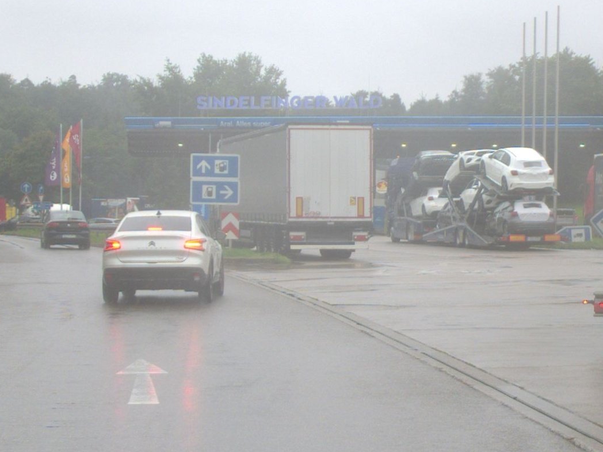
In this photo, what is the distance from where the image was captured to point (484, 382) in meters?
17.4

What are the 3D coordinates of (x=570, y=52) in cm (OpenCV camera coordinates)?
(273, -175, 2001)

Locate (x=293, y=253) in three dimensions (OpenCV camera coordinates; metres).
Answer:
(-0.22, 0.75, 54.21)

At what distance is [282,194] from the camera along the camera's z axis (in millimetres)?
57290

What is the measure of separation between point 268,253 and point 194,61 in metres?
8.55

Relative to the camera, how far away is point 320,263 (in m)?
57.4

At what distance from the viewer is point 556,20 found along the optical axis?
20.0 metres

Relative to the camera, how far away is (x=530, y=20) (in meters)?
20.0

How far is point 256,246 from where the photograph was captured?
56.4 m

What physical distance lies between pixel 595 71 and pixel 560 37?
0.51 meters

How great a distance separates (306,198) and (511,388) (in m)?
40.4

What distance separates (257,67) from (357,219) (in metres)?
5.97

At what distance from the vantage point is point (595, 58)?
20.0m

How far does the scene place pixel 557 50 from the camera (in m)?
20.1

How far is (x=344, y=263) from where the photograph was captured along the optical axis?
2258 inches

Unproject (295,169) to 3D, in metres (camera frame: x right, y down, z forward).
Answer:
(-0.17, -1.63, 57.38)
